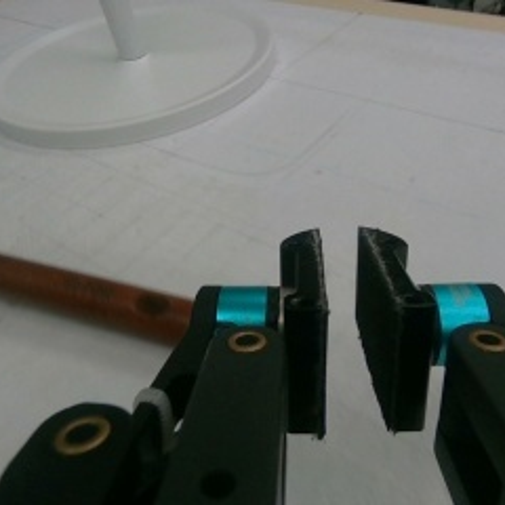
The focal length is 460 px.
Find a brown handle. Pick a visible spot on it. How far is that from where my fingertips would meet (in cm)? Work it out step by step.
Where the fingertips would meet: at (328, 278), depth ~ 11.2 cm
Brown handle: at (152, 312), depth ~ 16.0 cm
Ahead = object depth - fingertip depth = 16.0 - 11.2 = 4.8 cm
Right of the fingertips ~ -5.8 cm
Down from the fingertips ~ 1.5 cm
Total distance = sqrt(ahead**2 + right**2 + down**2) = sqrt(4.8**2 + (-5.8)**2 + 1.5**2) = 7.7 cm
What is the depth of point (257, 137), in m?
0.263
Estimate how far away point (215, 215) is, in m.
0.218
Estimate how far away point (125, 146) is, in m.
0.268
